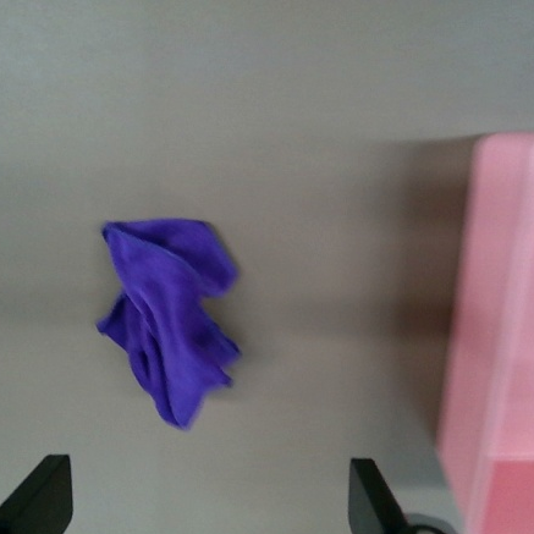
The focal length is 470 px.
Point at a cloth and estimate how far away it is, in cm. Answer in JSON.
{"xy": [166, 313], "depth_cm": 34.6}
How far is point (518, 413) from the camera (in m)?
0.435
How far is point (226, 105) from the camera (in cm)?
34.6
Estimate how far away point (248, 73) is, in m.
0.337
